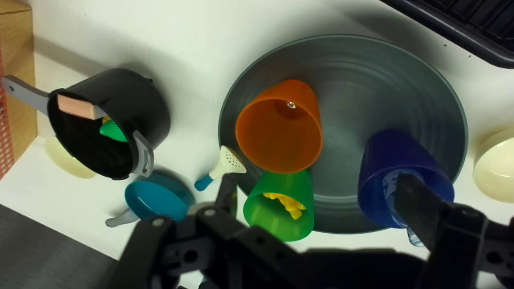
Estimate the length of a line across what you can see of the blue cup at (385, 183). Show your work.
Physical size: about 7.5 cm
Endpoints: (358, 200), (432, 156)
Size in pixels = sqrt((432 - 358)^2 + (200 - 156)^2) = 86 px
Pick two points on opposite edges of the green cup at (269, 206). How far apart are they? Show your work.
Physical size: about 8.0 cm
Endpoints: (243, 207), (313, 205)
Size in pixels = sqrt((313 - 243)^2 + (207 - 205)^2) = 70 px
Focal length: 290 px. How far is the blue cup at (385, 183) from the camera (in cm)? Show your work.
Distance from the camera = focal length * physical size / size in pixels = 290 * 7.5 / 86 = 25.3 cm
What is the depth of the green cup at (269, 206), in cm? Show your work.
Distance from the camera = focal length * physical size / size in pixels = 290 * 8.0 / 70 = 33.1 cm
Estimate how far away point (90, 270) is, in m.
1.035
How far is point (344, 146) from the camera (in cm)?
33.9
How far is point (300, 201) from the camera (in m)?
0.303
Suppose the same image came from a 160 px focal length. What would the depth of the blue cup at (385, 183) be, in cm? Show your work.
Distance from the camera = focal length * physical size / size in pixels = 160 * 7.5 / 86 = 14.0 cm
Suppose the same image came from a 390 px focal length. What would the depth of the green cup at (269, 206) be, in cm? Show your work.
Distance from the camera = focal length * physical size / size in pixels = 390 * 8.0 / 70 = 44.6 cm
